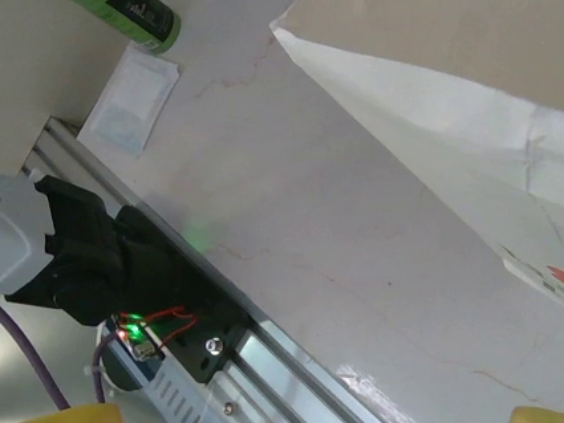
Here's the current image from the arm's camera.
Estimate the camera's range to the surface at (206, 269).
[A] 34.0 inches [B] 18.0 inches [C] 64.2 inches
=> B
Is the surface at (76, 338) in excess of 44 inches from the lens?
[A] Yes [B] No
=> B
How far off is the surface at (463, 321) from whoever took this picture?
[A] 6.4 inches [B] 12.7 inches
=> B
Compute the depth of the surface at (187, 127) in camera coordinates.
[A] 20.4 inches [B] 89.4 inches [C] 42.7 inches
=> A
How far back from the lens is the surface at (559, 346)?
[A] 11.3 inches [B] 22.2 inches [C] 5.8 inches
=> A
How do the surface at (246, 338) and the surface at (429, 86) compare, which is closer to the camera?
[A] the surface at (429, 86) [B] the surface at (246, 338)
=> A
